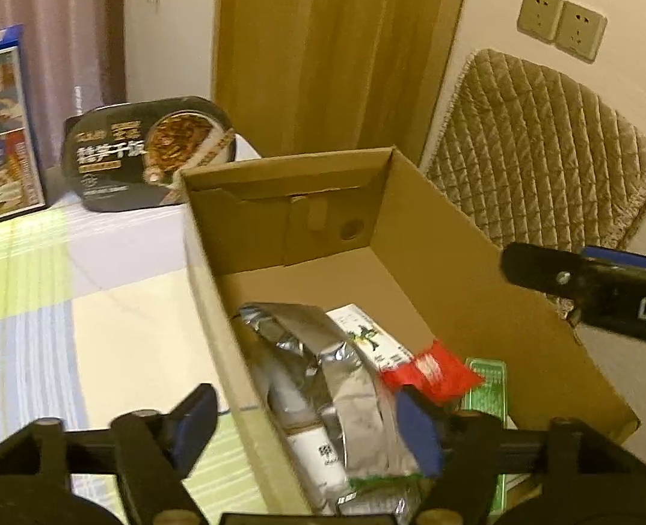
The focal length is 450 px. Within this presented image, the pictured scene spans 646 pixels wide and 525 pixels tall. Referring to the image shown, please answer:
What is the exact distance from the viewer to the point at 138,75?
1.07m

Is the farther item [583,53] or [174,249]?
[583,53]

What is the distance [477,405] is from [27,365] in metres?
0.37

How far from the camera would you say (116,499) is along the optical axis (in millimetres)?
264

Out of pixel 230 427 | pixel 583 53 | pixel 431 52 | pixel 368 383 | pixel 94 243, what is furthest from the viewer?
pixel 431 52

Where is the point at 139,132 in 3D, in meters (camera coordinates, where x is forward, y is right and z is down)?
(0.473, -0.209, -0.152)

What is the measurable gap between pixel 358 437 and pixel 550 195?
23.89 inches

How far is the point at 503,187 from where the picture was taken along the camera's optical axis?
75.5 cm

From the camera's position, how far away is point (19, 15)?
93.8cm

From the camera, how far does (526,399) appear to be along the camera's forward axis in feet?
1.07

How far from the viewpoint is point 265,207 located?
1.344ft

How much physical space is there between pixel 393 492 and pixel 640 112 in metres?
0.68

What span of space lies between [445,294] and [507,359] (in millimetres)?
87

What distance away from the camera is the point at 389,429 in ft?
0.81

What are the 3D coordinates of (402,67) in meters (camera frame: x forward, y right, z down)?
(0.811, 0.156, -0.380)

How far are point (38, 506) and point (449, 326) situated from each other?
387mm

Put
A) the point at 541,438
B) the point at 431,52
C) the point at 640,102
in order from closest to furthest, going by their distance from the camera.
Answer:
the point at 541,438 < the point at 640,102 < the point at 431,52

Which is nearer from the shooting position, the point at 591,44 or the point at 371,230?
the point at 371,230

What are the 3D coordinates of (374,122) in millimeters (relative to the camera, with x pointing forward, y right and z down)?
(866, 103, -279)

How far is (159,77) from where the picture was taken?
2.914 ft

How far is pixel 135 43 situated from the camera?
1047 millimetres

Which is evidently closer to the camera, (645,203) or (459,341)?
(459,341)

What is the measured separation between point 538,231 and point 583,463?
708mm
